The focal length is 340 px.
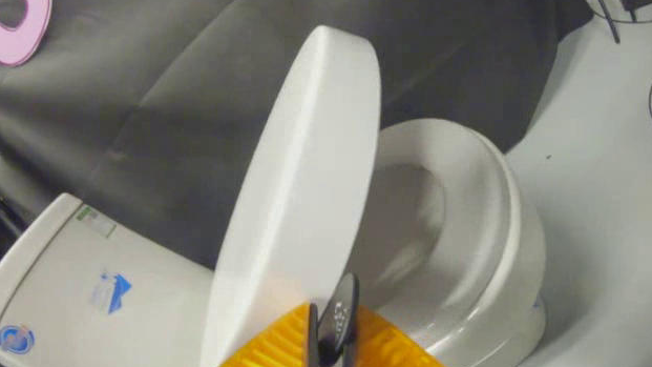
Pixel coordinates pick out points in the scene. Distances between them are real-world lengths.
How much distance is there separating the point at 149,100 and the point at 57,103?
0.895ft

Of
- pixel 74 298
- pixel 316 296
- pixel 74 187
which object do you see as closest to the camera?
pixel 316 296

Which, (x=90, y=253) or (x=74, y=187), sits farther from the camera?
(x=74, y=187)

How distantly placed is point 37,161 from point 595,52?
1588 millimetres

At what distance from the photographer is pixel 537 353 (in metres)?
0.405

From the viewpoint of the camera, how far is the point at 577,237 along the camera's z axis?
0.503 m

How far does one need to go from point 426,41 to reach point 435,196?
0.461 meters

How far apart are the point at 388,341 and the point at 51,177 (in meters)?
0.916

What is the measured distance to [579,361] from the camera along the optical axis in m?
0.339

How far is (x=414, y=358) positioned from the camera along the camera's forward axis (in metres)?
0.095

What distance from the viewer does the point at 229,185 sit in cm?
77.9

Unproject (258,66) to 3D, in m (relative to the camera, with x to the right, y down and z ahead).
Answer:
(-0.132, -0.260, 0.628)

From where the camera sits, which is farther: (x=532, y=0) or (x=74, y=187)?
(x=74, y=187)

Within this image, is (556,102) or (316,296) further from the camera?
(556,102)

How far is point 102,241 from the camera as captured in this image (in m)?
0.442

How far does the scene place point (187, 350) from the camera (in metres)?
0.391

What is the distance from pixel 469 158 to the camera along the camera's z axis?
0.965 feet

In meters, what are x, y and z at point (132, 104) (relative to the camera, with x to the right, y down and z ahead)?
(-0.421, -0.194, 0.648)

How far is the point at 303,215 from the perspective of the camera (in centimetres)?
13.4

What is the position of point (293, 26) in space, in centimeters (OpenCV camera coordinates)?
(-6.2, -33.9, 58.7)

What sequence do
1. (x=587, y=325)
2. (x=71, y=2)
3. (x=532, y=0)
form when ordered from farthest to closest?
1. (x=532, y=0)
2. (x=71, y=2)
3. (x=587, y=325)

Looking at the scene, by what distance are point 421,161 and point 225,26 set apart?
49.1 centimetres

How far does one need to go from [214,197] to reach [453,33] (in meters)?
0.683
